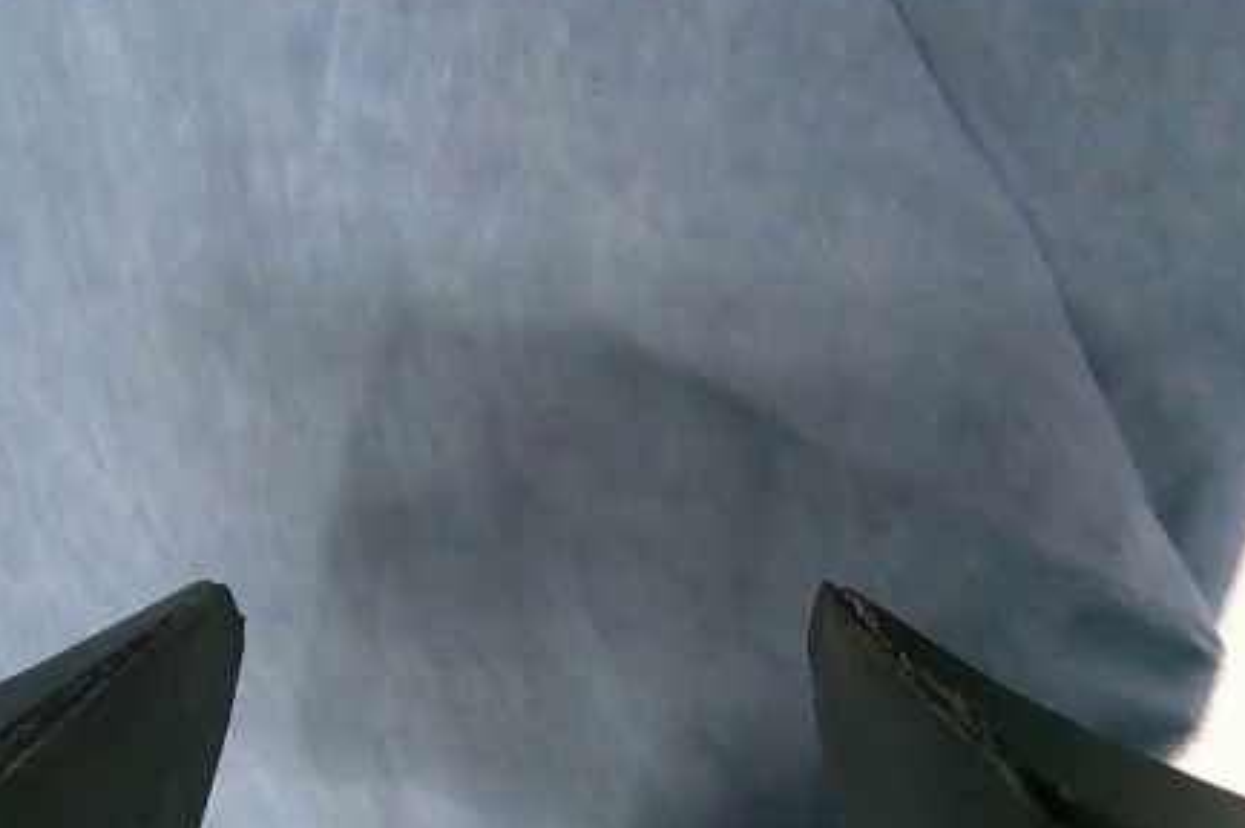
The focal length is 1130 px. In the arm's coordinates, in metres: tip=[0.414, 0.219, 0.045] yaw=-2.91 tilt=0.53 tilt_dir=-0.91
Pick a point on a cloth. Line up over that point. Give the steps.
Cloth: at (513, 211)
Where the gripper would land: (574, 520)
Offset right in the picture ≈ -0.008 m
Offset up in the picture ≈ 0.047 m
Picture right, in the arm's axes = (cos(yaw), sin(yaw)) = (cos(-2.91), sin(-2.91)) = (-0.973, -0.230)
Picture up, in the arm's axes = (-sin(yaw), cos(yaw)) = (0.230, -0.973)
Move = offset right × picture right + offset up × picture up = -0.008 × (-0.973, -0.230) + 0.047 × (0.230, -0.973) = (0.019, -0.044) m
Target = tip + move = (0.414, 0.219) + (0.019, -0.044) = (0.433, 0.175) m
Distance to move = √(0.019² + (-0.044)²) = 0.048 m
Already lined up (within 0.02 m)? 0.048 ≥ 0.02, so no
